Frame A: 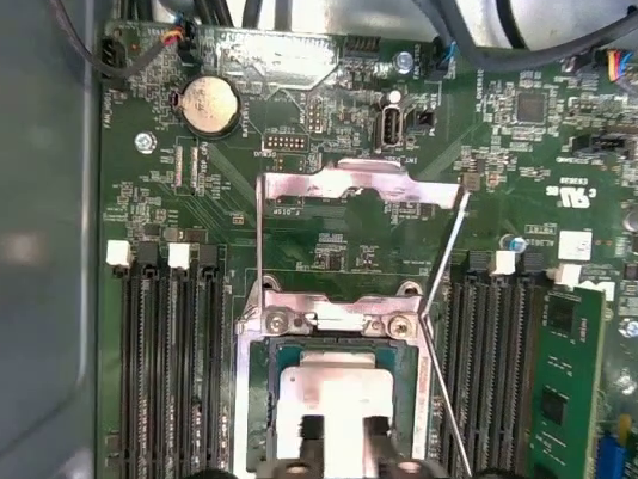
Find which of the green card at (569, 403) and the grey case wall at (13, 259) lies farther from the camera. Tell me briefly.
The green card is further.
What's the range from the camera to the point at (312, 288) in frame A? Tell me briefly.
Depth: 18.2 cm.
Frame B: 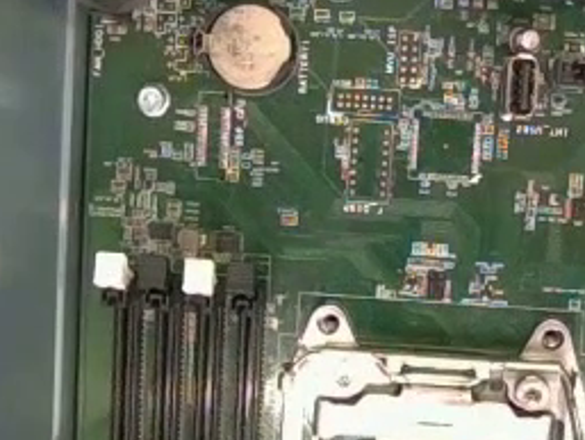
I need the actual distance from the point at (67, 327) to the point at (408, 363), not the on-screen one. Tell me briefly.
I get 8.4 cm.
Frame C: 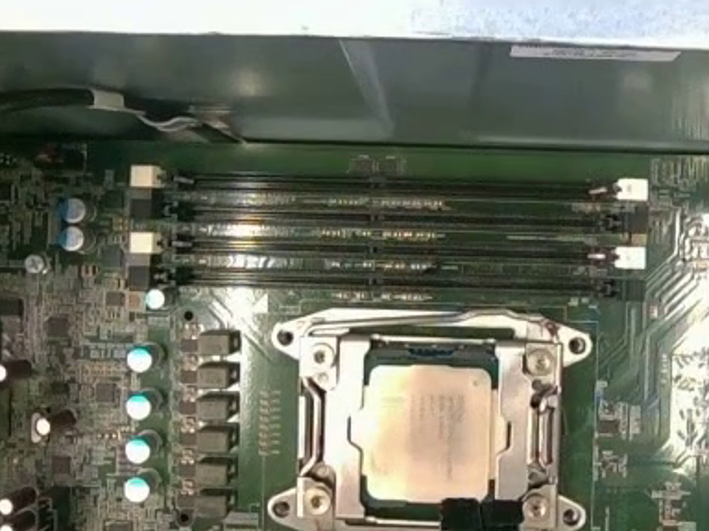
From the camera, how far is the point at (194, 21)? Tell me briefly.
Looks like 9.0 cm.
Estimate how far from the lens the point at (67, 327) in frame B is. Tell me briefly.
Somewhere near 23.2 cm.
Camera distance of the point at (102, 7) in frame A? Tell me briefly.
It's about 17.3 cm away.
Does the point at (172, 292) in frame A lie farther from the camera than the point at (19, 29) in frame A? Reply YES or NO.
YES
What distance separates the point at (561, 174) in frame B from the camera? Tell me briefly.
Approximately 21.6 cm.
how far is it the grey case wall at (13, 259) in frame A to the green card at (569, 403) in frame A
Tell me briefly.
My estimate is 18.2 cm.
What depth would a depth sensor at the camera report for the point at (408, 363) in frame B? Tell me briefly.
It's roughly 22.0 cm from the lens.
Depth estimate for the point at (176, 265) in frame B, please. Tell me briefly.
Maybe 23.1 cm.
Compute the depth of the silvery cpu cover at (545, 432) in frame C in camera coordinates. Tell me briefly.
Looks like 22.7 cm.
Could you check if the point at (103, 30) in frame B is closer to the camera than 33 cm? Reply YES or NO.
YES
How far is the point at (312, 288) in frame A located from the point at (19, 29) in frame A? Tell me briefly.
Straight line: 12.1 cm.
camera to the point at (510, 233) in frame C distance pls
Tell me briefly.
23.2 cm or so.
